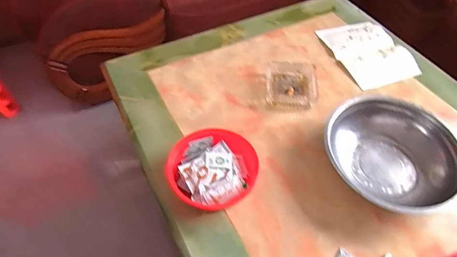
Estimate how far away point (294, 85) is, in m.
0.766
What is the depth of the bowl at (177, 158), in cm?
63.7
